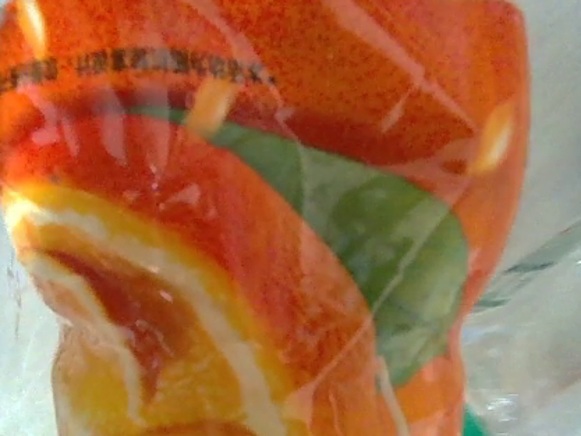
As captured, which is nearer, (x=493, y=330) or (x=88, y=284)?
(x=88, y=284)

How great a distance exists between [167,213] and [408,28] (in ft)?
0.108

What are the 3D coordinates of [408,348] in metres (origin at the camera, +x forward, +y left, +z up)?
(0.062, -0.013, -0.015)

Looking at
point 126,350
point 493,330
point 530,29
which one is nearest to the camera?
point 126,350

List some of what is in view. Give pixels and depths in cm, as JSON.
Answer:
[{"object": "orange-labelled bottle", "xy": [265, 273], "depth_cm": 5.7}]

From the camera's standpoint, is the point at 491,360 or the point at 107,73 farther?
the point at 491,360

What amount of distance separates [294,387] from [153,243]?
0.021 m

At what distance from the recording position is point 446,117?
6.4 centimetres

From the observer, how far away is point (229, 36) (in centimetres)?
5.7

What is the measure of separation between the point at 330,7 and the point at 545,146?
0.245 metres

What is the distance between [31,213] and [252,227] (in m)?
0.025

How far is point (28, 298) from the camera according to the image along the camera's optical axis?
200mm

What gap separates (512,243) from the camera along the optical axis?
0.260 meters

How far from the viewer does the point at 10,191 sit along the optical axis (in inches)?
2.36

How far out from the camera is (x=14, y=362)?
19.5 cm

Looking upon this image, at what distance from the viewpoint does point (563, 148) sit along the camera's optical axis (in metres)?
0.276

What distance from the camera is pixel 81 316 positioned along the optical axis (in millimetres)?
58

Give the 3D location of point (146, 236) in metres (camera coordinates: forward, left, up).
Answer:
(0.056, 0.015, -0.002)
